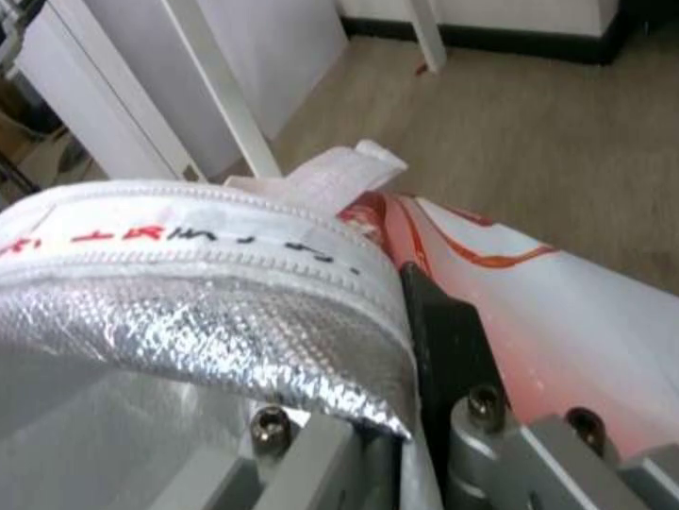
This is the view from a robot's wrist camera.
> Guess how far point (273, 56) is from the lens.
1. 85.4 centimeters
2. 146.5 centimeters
2
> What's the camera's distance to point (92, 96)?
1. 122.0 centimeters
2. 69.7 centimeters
1
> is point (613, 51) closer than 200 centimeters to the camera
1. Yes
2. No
1
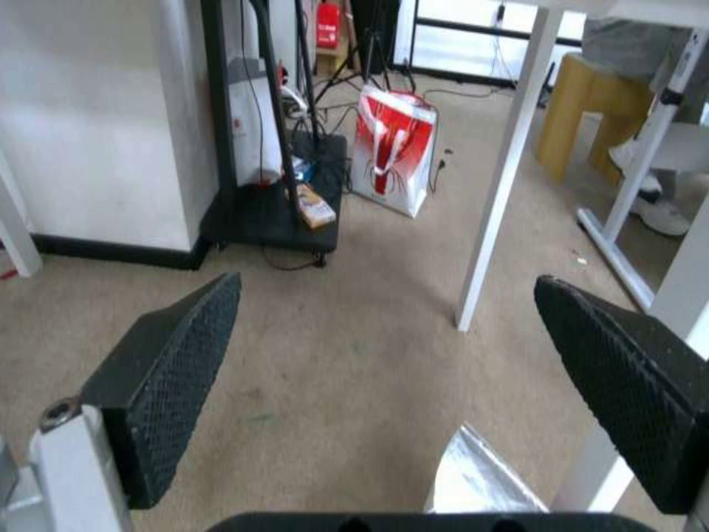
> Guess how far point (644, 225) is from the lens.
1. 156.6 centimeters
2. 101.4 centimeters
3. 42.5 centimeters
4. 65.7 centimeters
1
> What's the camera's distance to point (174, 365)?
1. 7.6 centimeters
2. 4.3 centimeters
1
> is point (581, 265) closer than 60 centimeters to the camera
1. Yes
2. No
2
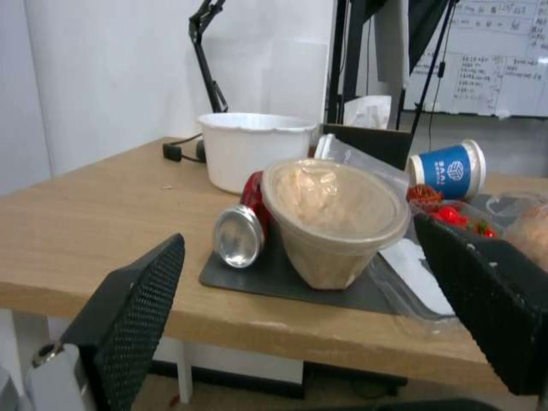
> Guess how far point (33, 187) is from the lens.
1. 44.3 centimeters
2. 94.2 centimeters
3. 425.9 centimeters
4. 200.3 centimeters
1
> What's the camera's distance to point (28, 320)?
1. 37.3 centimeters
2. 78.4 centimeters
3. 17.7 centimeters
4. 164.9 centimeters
1
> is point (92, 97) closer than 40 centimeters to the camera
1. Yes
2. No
2
